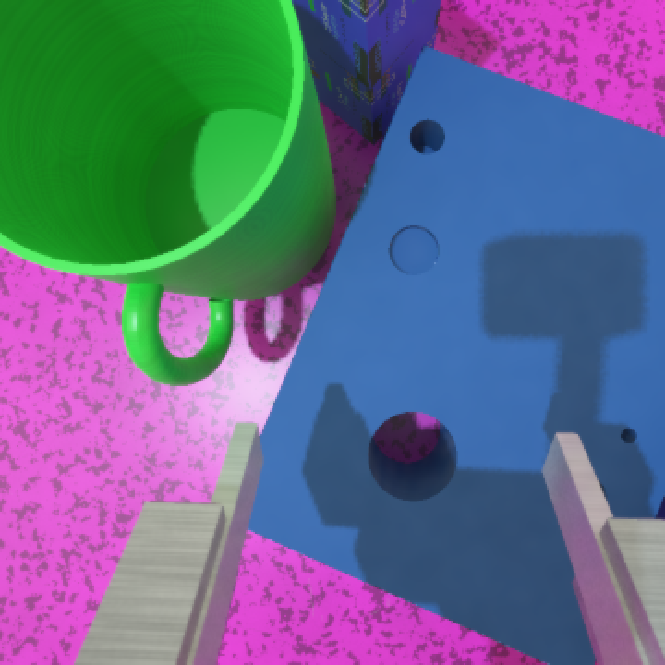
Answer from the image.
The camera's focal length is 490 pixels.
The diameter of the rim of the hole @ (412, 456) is 3.2 centimeters.
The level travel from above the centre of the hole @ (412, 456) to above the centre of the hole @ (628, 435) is 7.6 centimeters.
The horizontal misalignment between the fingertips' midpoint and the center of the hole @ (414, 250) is 6.0 centimeters.
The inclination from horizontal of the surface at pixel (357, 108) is 90 degrees.
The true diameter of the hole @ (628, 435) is 0.5 centimeters.
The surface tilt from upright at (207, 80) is 3 degrees.
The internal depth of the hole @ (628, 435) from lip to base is 0.7 centimeters.
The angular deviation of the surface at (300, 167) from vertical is 1 degree.
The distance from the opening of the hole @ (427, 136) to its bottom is 2.4 centimeters.
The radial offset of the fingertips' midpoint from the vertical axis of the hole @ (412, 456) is 1.5 centimeters.
